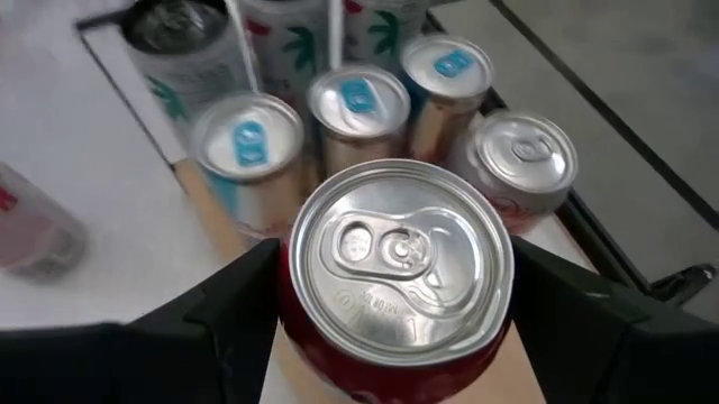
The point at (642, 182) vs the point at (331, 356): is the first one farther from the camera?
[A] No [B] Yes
[B]
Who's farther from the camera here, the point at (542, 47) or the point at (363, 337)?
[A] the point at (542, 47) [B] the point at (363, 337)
[A]
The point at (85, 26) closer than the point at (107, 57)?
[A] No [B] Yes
[B]
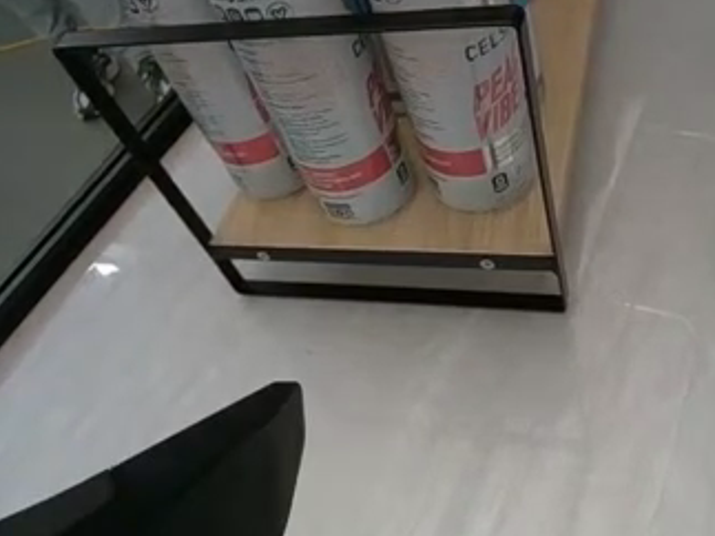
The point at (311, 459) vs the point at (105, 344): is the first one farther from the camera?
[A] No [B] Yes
[A]
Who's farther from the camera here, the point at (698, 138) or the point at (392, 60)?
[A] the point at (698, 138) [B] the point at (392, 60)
[A]
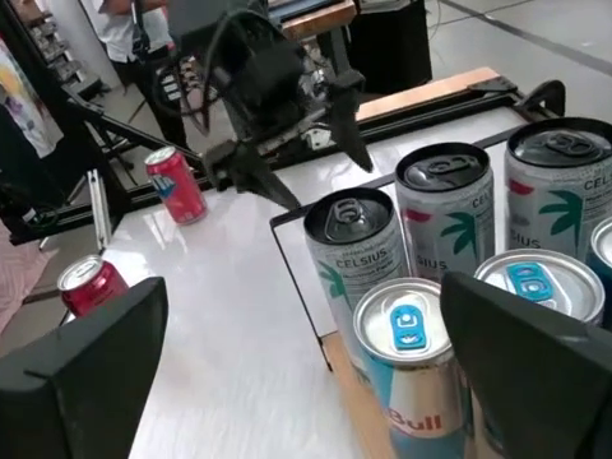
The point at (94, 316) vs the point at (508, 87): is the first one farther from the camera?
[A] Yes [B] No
[B]
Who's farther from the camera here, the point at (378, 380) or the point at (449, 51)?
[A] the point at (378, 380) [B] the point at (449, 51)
[B]
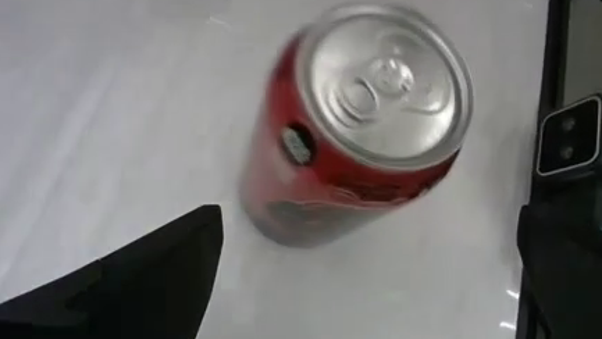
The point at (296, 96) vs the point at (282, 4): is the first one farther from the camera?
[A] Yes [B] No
[B]
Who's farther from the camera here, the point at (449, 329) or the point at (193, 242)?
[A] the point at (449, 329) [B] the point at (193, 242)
[A]
